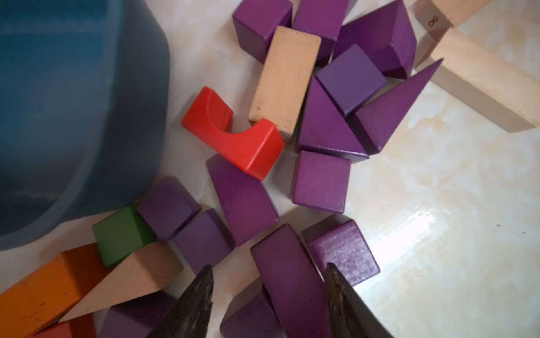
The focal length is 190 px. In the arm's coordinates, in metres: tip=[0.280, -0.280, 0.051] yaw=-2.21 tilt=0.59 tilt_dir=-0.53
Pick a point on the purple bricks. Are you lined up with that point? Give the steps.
Purple bricks: pixel (321, 181)
Where the gripper would land: (268, 262)
Gap right in the image ≈ 0.030 m
Gap up in the image ≈ 0.043 m
Image right, in the arm's axes = (cos(yaw), sin(yaw)) = (cos(-2.21), sin(-2.21)) = (-0.597, -0.803)
Image up, in the arm's axes = (-sin(yaw), cos(yaw)) = (0.803, -0.597)
Move = gap right × image right + gap up × image up = 0.030 × (-0.597, -0.803) + 0.043 × (0.803, -0.597) = (0.017, -0.050) m
Target = tip + move = (0.280, -0.280) + (0.017, -0.050) = (0.297, -0.330) m
Distance to move = √(0.017² + (-0.050)²) = 0.053 m
Lined up (within 0.02 m)? 0.053 ≥ 0.02, so no
